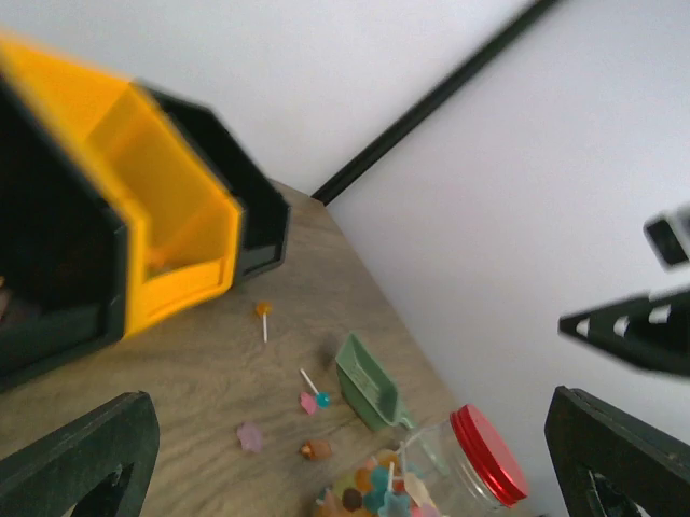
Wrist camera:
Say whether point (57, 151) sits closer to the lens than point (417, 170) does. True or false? True.
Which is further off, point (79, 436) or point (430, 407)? Point (430, 407).
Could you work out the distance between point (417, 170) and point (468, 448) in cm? Around 68.2 cm.
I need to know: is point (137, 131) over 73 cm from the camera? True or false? False.
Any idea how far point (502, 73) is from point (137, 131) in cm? Around 71.7 cm.
